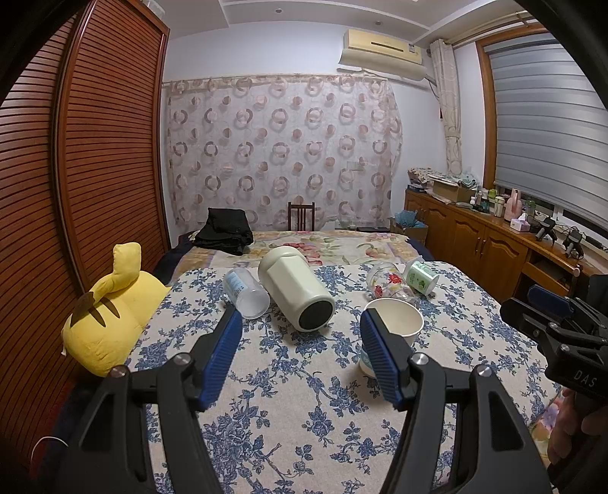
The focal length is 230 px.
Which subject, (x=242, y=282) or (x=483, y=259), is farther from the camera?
(x=483, y=259)

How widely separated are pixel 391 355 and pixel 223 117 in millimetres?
2231

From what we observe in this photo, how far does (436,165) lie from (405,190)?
493mm

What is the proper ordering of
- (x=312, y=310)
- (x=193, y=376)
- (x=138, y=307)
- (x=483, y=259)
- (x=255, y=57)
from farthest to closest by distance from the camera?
(x=255, y=57)
(x=483, y=259)
(x=138, y=307)
(x=312, y=310)
(x=193, y=376)

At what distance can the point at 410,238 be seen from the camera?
1466mm

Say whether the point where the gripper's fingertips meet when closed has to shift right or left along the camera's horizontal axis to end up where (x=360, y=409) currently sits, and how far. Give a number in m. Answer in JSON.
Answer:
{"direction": "right", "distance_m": 0.063}

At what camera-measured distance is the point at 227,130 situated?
1.82 m

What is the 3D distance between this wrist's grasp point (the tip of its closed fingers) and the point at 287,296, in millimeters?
191

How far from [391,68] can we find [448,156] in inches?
40.03

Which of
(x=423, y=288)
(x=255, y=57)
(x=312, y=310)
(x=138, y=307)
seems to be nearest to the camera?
(x=312, y=310)

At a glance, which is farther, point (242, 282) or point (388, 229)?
point (388, 229)

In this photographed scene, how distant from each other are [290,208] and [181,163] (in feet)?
3.76

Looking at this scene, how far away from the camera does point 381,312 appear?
26.2 cm

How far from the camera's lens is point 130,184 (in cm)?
82.0

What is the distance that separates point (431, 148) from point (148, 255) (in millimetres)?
2634

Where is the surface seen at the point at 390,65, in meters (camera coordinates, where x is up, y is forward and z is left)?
(1.763, 1.556, -0.826)

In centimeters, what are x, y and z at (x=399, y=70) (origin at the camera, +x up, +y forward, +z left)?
(176.3, 160.8, -93.5)

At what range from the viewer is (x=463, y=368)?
23.7 centimetres

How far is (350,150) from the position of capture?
2.00 metres

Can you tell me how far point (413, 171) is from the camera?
205.3 centimetres

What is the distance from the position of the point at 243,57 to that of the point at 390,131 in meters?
1.59

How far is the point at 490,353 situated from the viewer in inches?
9.81

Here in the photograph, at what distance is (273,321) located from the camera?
0.35m

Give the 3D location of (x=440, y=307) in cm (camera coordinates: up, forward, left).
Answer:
(-10.2, 37.3, -25.7)

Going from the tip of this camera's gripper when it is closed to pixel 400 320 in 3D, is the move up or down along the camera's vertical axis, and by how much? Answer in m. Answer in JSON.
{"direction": "down", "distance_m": 0.045}

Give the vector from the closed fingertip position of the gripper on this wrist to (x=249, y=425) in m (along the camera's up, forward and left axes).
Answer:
(-0.142, 0.057, 0.055)

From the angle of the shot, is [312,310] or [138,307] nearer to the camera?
[312,310]
